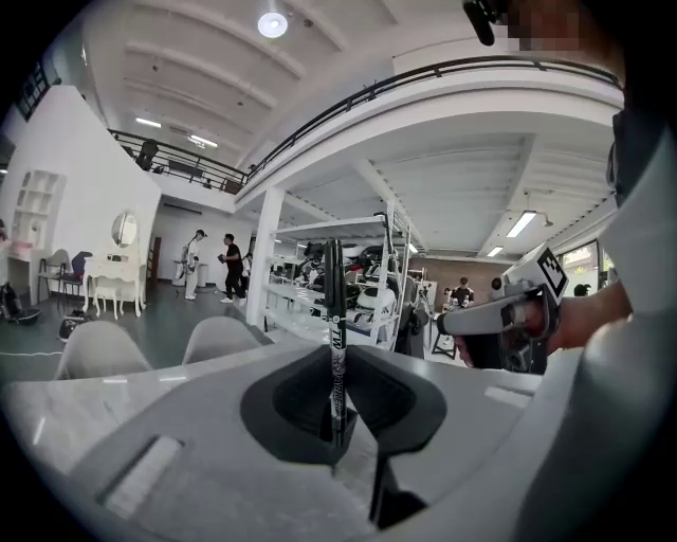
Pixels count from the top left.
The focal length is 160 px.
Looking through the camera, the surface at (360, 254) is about 4.8ft away.
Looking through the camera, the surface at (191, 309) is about 8.2ft away.
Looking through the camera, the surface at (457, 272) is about 16.8ft away.
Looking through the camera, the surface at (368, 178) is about 6.8ft away.
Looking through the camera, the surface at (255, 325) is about 8.0ft away.
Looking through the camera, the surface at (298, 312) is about 8.9ft away.
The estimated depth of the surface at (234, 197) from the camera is 13.2ft.
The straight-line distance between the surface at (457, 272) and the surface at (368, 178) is 17.1ft.
